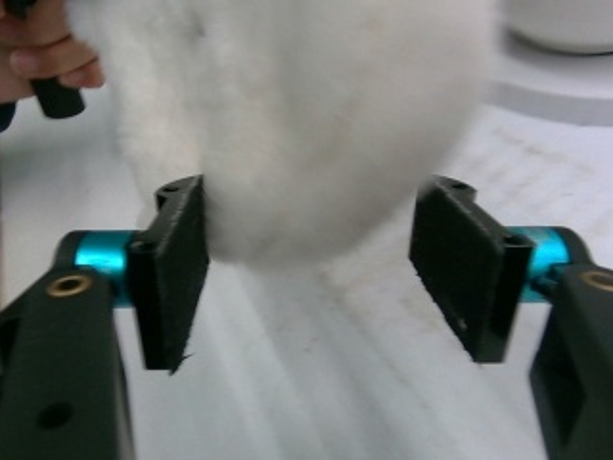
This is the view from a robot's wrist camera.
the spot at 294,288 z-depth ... 18 cm
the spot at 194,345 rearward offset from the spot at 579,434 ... 11 cm
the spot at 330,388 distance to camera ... 15 cm
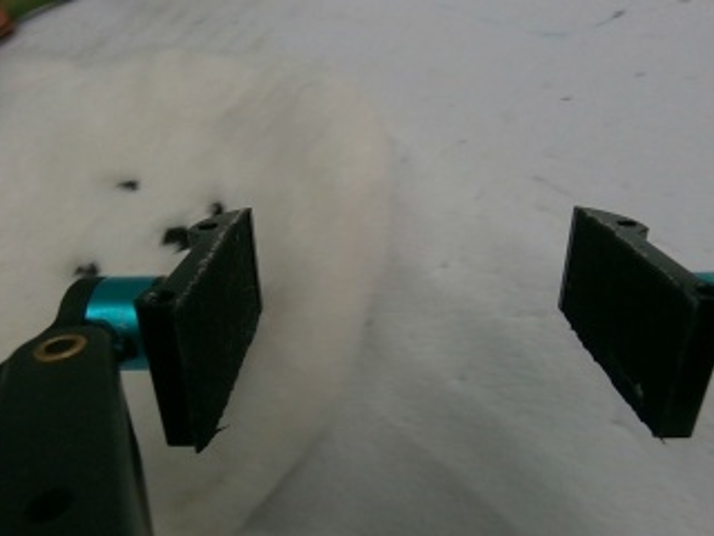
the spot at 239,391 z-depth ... 13 cm
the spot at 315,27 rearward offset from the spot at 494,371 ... 8 cm
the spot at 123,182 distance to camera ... 17 cm
